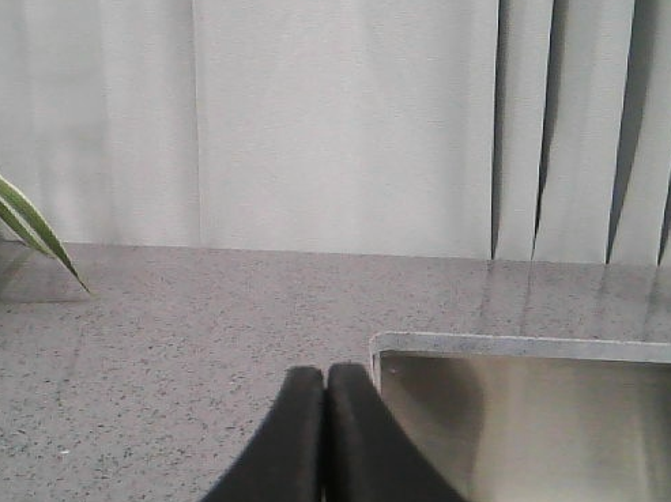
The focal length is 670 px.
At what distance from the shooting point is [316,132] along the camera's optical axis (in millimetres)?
590

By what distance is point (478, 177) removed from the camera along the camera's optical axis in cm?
59.6

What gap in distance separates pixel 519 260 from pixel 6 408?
443mm

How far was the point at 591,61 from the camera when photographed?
1.797ft

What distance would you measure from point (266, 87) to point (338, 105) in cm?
6.5

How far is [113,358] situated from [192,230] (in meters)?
0.22

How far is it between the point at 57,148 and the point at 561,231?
1.530ft

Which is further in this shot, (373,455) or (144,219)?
(144,219)

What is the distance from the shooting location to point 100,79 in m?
0.59

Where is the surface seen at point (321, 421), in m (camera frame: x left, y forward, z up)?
(0.002, 0.095, -0.024)

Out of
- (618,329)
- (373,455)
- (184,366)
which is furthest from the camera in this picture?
(618,329)

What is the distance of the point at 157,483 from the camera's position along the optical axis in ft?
1.02

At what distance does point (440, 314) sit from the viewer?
0.51 m

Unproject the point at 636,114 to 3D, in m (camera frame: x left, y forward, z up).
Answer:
(-0.249, 0.560, 0.113)

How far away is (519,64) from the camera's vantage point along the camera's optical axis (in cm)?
55.6

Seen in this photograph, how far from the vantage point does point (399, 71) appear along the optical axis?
0.57 metres

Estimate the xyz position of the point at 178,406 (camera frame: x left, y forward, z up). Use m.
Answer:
(0.087, 0.373, -0.086)

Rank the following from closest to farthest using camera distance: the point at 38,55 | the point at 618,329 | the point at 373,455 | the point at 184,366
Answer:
the point at 373,455 < the point at 184,366 < the point at 618,329 < the point at 38,55

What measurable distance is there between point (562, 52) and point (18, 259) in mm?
499

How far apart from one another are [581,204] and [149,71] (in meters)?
0.40

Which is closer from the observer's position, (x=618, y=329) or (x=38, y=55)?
(x=618, y=329)

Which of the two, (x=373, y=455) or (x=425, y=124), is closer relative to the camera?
(x=373, y=455)

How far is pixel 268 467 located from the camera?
0.08 metres
